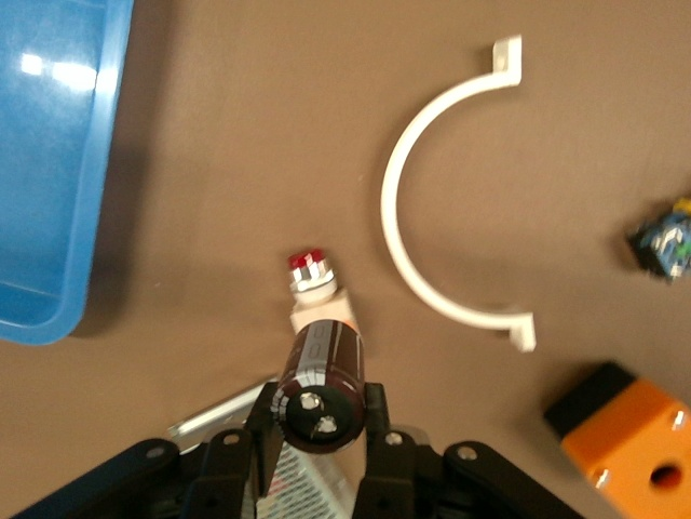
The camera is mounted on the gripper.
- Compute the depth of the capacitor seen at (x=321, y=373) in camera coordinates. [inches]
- Around 5.0 in
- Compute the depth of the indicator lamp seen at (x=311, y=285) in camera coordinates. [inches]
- Around 10.7 in
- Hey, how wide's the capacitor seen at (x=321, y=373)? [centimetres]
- Around 2.7 cm
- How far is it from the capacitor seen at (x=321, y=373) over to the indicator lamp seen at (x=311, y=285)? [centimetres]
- Around 14.6 cm
